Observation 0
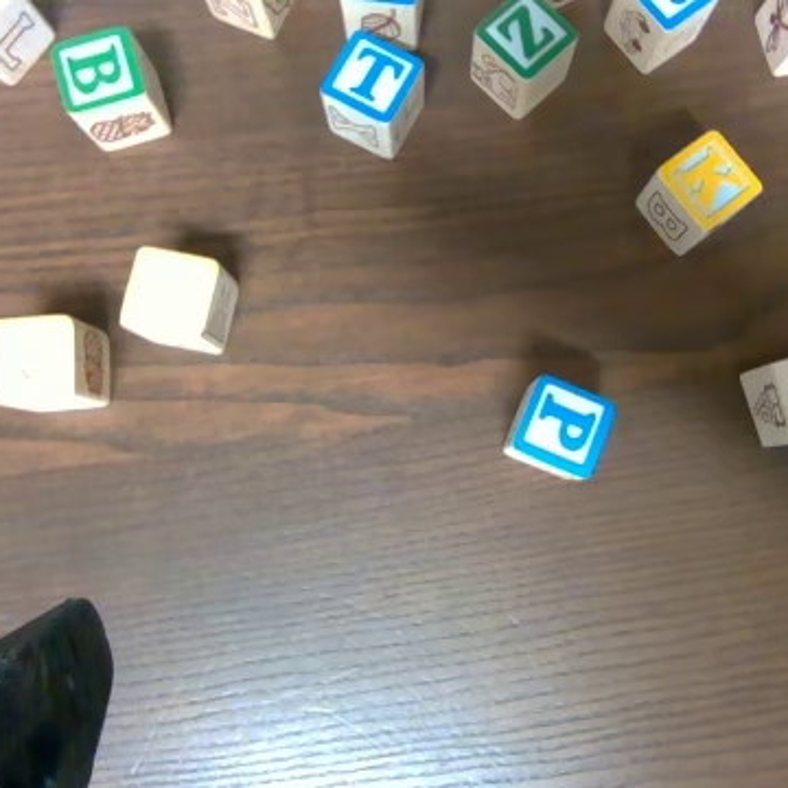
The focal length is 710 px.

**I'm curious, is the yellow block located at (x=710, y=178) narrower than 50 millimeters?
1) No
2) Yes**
2

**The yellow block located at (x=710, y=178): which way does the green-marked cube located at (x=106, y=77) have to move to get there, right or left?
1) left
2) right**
2

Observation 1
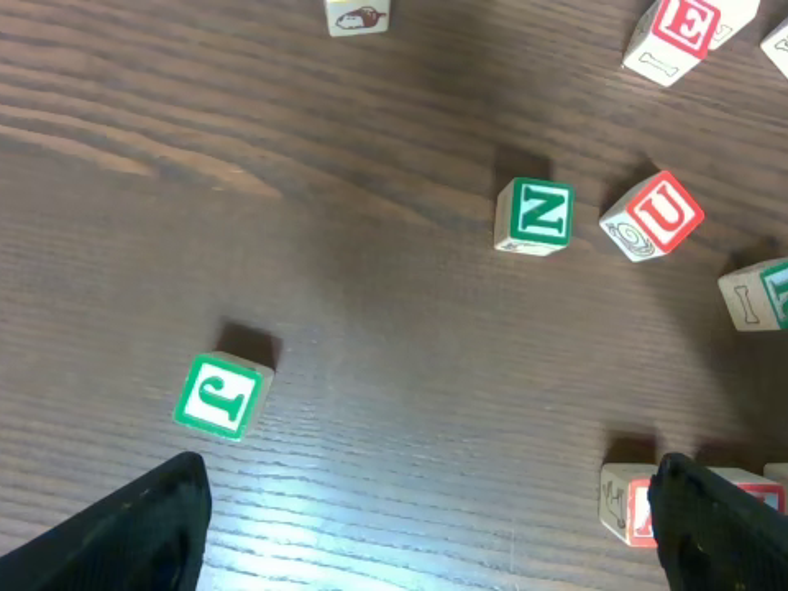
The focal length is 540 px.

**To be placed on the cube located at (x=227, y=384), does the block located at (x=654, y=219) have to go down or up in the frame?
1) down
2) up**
1

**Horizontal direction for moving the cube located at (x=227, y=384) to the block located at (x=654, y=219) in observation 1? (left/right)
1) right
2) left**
1

